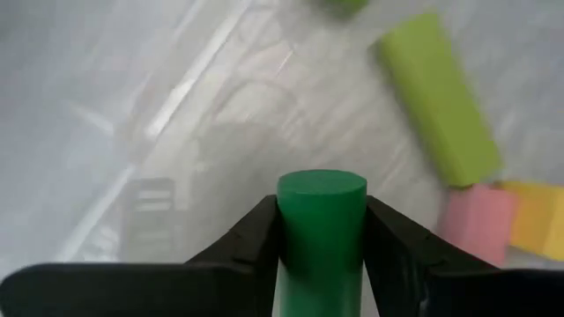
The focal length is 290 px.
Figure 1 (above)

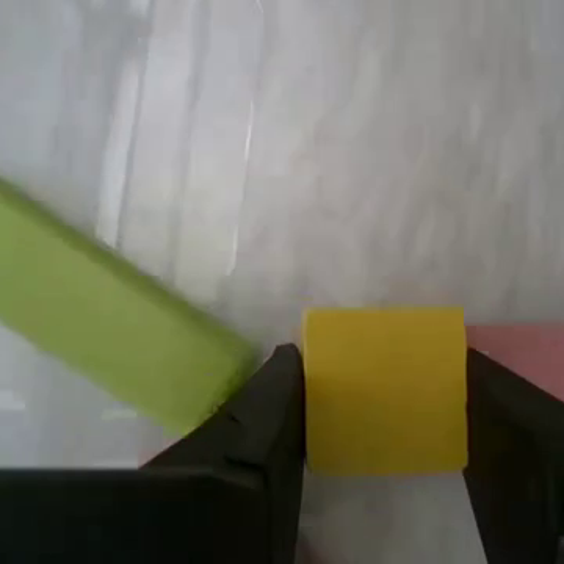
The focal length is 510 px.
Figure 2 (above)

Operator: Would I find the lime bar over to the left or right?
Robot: Left
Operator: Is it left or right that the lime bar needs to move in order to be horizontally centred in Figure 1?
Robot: Left
